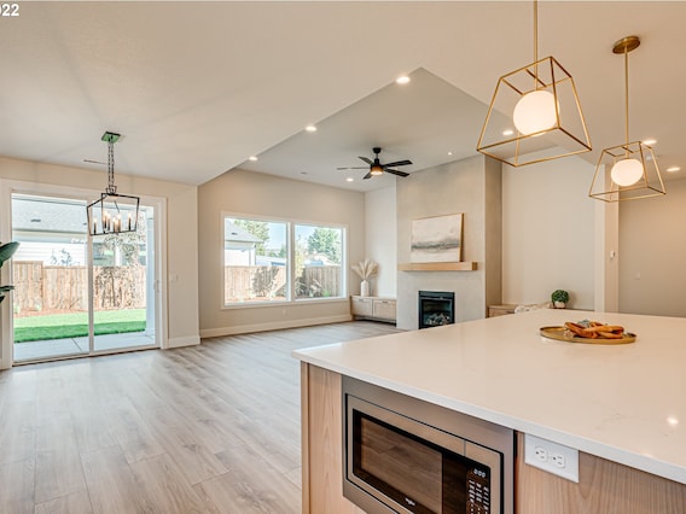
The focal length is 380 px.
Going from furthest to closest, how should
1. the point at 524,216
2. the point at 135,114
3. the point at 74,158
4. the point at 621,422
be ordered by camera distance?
1. the point at 524,216
2. the point at 74,158
3. the point at 135,114
4. the point at 621,422

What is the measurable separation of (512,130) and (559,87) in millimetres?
2107

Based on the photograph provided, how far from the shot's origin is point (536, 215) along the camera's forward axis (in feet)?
20.0

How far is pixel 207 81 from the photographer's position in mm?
2914

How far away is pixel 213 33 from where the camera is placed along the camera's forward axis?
2.30 meters

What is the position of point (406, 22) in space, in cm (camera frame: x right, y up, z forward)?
(36, 133, 214)

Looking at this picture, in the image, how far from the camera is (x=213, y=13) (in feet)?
6.94

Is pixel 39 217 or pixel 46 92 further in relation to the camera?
pixel 39 217

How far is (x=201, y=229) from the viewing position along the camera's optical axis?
676cm

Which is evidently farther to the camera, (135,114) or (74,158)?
(74,158)

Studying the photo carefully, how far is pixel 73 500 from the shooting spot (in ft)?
6.89

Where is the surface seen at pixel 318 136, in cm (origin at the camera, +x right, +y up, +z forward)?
(-34, 165, 525)

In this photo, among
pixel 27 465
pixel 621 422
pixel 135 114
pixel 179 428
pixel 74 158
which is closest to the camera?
pixel 621 422

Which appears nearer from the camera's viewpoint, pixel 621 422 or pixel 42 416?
pixel 621 422

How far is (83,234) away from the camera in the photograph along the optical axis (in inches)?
220

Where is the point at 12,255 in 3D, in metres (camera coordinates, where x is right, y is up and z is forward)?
(-3.90, 0.02, 4.58)

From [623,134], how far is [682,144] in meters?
1.05

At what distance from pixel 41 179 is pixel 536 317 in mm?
6008

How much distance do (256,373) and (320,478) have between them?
315cm

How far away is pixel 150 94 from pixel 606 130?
422cm

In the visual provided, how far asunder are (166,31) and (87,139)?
256cm

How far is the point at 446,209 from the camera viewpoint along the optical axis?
22.0 ft

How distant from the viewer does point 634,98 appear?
3.02 metres
